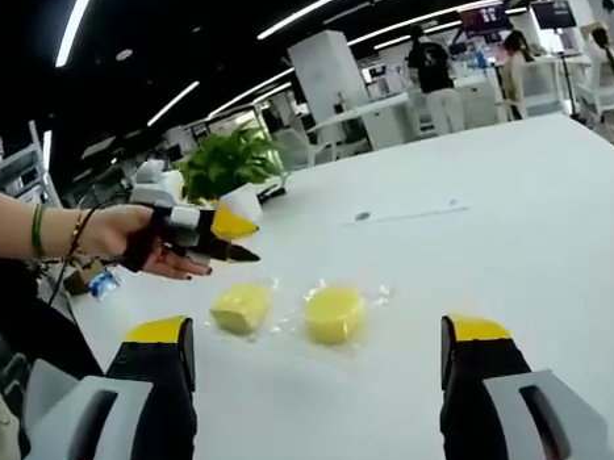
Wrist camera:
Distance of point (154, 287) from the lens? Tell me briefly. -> About 2.5 feet from the camera.
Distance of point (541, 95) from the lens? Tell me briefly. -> About 4.9 feet from the camera.
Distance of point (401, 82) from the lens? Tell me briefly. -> About 15.8 feet from the camera.
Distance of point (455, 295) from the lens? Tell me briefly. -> About 1.0 feet from the camera.
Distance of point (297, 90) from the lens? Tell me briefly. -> About 17.2 feet from the camera.
